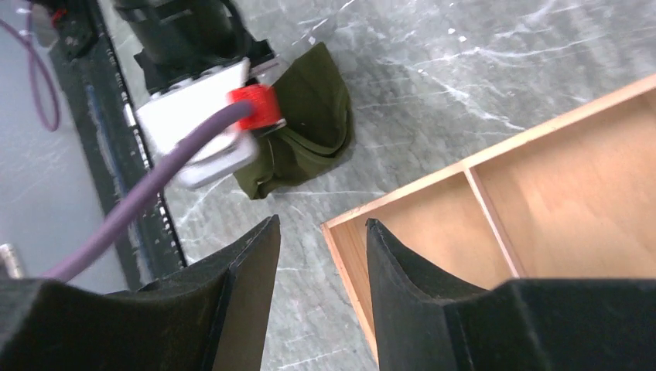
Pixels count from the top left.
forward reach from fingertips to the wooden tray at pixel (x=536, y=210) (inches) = 2.2
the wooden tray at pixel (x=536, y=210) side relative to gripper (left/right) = right
